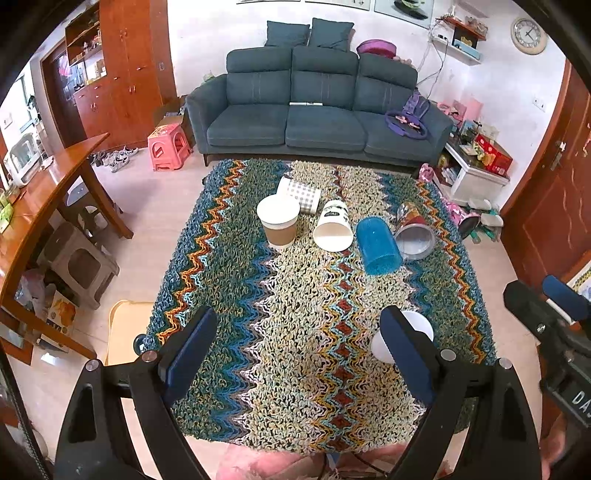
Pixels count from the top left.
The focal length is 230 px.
Determine the physical width of the white cup at x=333, y=234.
Answer:
Approximately 67 millimeters.
Need to know the nearer one: the white cup at x=333, y=234 or the rug at x=290, y=375.
Answer:
The rug.
Report the point-to-point distance between the rug at x=290, y=375 and the blue cup at x=378, y=247.
Answer:
Approximately 251 millimeters.
